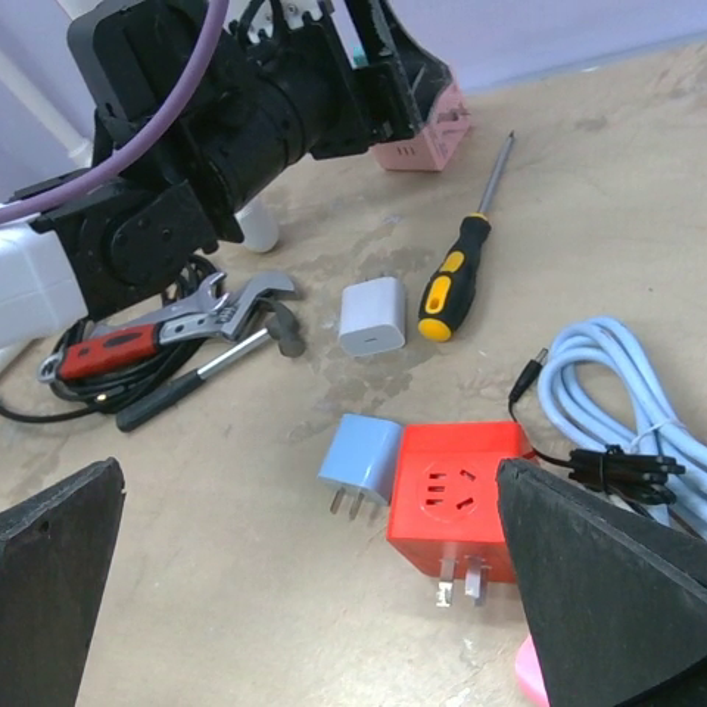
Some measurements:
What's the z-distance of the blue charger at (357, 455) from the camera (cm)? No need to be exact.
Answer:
around 36 cm
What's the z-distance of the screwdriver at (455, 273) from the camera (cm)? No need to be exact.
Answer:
around 40 cm
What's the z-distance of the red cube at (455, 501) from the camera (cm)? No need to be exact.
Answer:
around 28 cm
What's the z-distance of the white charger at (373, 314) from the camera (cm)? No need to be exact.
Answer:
around 42 cm
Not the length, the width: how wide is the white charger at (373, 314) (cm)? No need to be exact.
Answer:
around 4 cm
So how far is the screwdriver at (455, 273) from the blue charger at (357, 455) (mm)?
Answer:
around 133 mm
